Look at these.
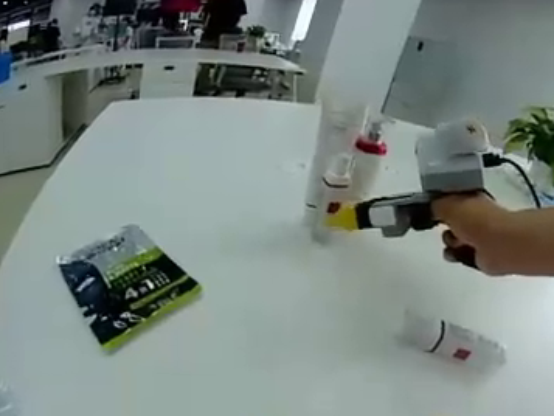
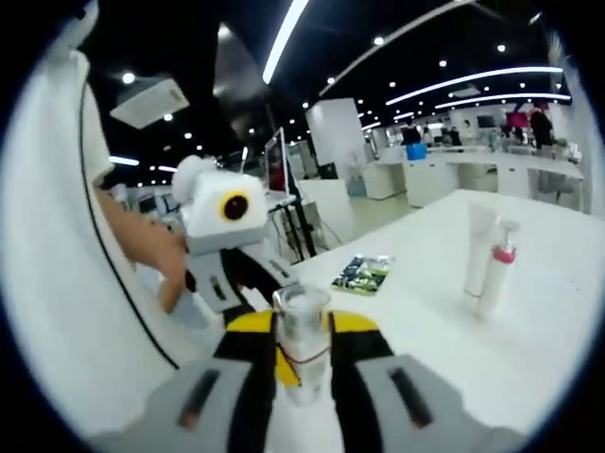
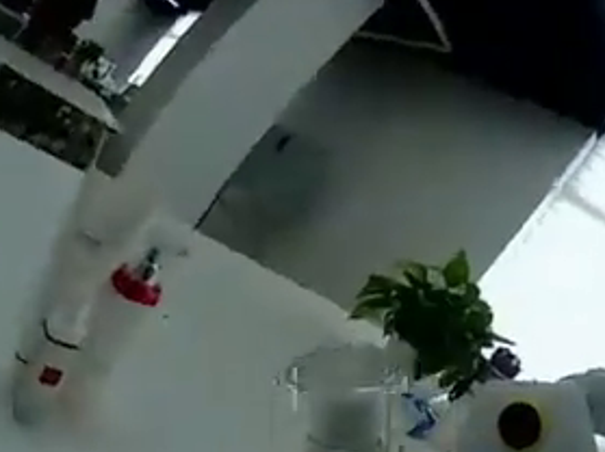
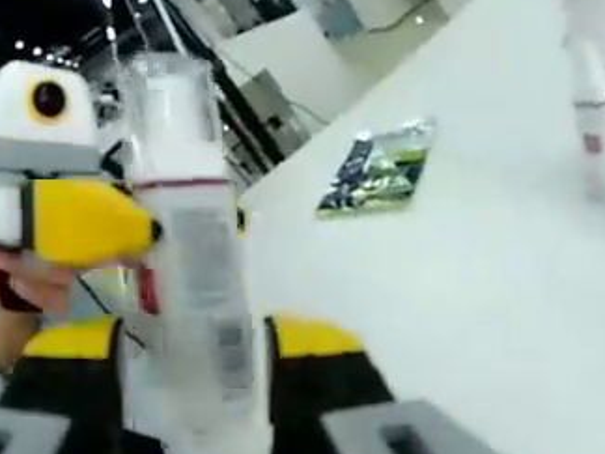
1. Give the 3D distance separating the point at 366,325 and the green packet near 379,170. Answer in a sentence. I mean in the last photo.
distance from the point at 366,325 to the green packet near 379,170 is roughly 19.8 centimeters
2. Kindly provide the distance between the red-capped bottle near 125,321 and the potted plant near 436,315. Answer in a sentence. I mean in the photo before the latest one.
The distance from the red-capped bottle near 125,321 to the potted plant near 436,315 is 82.4 centimeters.
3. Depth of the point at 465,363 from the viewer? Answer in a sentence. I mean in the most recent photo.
The camera is separated from the point at 465,363 by 22.1 centimeters.
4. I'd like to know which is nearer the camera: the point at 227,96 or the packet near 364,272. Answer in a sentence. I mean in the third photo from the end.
Of the point at 227,96 and the packet near 364,272, the camera is closer to the packet near 364,272.
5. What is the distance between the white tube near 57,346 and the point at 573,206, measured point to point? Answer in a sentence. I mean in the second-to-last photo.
As the crow flies, the white tube near 57,346 to the point at 573,206 is 279.1 centimeters.
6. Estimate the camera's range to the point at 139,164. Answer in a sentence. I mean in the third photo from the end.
In camera coordinates, the point at 139,164 has a depth of 374.0 centimeters.
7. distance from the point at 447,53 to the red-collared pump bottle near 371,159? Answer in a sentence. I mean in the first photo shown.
The red-collared pump bottle near 371,159 lies at a distance from the point at 447,53 of about 327.7 centimeters.
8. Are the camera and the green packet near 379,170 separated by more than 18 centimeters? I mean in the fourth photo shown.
Yes
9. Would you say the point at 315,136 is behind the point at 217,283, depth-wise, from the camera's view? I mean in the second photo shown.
Yes
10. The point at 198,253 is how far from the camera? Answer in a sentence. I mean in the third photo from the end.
The photo places the point at 198,253 at a depth of 15.1 centimeters.
